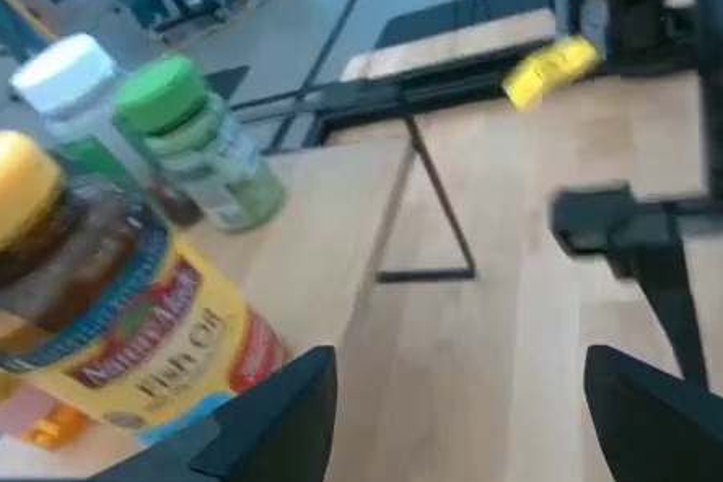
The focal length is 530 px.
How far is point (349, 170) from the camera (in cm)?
32.6
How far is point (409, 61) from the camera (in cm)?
69.8
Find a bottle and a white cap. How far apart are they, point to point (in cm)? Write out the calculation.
Bottle: at (92, 306), depth: about 15.3 cm
White cap: at (62, 74), depth: about 28.1 cm
Offset in the image plane: about 15.3 cm
Depth offset = 28.1 - 15.3 = 12.8 cm
Total distance = sqrt(offset in the image plane^2 + depth offset^2) = sqrt(15.3^2 + 12.8^2) = 19.9 cm
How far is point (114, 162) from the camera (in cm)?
30.4
